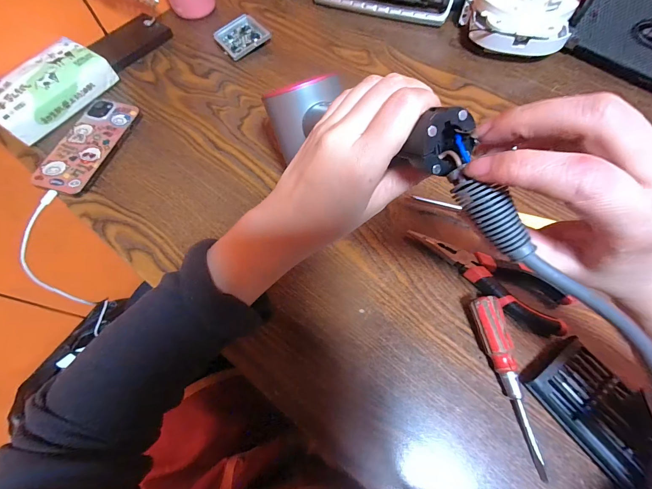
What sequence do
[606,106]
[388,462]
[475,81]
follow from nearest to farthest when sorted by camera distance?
[606,106], [388,462], [475,81]

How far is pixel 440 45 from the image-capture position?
45.6 cm

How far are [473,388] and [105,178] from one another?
1.480 ft

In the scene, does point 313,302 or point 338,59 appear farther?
point 338,59

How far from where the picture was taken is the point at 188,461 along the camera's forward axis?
36.1cm

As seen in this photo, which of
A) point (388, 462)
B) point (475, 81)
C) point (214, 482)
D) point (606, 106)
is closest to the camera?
point (606, 106)

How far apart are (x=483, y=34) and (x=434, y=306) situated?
377 millimetres

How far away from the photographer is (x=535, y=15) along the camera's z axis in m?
0.40

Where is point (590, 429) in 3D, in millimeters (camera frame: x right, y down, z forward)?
(212, 147, 254)

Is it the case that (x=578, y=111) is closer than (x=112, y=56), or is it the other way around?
(x=578, y=111)

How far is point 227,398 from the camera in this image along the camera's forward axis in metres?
0.39

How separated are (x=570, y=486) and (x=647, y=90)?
46.6 centimetres

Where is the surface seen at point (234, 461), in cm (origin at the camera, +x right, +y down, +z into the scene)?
(-10.7, 25.2, 36.3)

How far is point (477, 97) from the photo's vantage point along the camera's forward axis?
410mm

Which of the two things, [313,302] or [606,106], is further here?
[313,302]

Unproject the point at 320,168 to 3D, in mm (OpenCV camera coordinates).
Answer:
(-3, -41, 165)

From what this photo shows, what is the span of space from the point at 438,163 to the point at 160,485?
436 mm

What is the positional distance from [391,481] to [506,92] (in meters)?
0.48

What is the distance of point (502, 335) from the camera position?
27.5cm

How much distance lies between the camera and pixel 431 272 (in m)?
0.32

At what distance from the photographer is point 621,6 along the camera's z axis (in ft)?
1.21

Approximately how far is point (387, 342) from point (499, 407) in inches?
4.14

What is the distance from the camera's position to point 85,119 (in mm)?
382
